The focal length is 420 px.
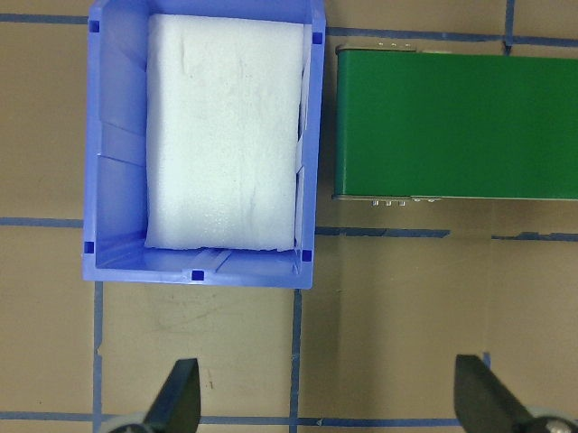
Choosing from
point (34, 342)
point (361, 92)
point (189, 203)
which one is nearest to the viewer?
point (361, 92)

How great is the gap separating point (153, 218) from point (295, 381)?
0.886ft

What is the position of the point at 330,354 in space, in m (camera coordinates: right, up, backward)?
(0.043, -0.175, -0.535)

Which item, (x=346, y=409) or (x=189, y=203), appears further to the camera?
(x=346, y=409)

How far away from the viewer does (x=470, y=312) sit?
53.5 centimetres

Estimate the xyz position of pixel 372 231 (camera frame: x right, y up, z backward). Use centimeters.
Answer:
(9.4, -1.7, -51.9)

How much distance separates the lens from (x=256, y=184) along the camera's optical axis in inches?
19.01

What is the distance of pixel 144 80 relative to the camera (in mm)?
474

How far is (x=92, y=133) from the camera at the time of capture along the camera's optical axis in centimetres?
37.9

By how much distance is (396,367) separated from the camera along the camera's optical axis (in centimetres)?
54.0

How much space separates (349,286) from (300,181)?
16.6cm

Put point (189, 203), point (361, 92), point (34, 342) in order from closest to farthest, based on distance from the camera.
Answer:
point (361, 92) < point (189, 203) < point (34, 342)

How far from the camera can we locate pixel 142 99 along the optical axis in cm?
46.8

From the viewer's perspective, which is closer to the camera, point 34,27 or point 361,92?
point 361,92

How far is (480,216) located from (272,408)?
14.07 inches

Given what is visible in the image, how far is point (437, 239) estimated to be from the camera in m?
0.521

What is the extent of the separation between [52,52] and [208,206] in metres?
0.266

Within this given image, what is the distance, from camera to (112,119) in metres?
0.404

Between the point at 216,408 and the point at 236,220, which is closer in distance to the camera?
the point at 236,220

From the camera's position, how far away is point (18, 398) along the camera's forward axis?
0.527m

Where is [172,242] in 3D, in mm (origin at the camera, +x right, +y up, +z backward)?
(-143, -28, -482)

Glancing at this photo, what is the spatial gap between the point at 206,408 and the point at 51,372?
20.0cm

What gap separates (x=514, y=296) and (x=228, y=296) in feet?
1.187
